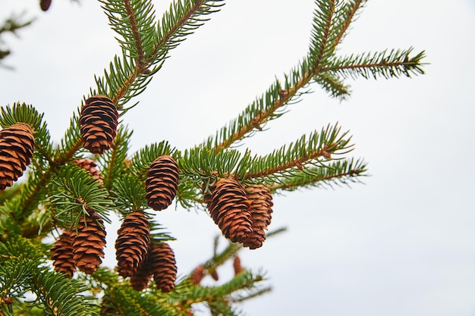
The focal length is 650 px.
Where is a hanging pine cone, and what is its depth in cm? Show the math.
Pixel: (132, 243)
Endpoints: (125, 276), (139, 211)
Size in the image = √((139 − 125)² + (276 − 211)²) = 66 px
Actual size ≈ 4.5 cm
Distance from the camera = focal length × actual size / size in the image = 650 × 4.5 / 66 = 44.3 cm
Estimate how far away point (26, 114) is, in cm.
45.8
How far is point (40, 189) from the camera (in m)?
0.528
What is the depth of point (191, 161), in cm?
47.1
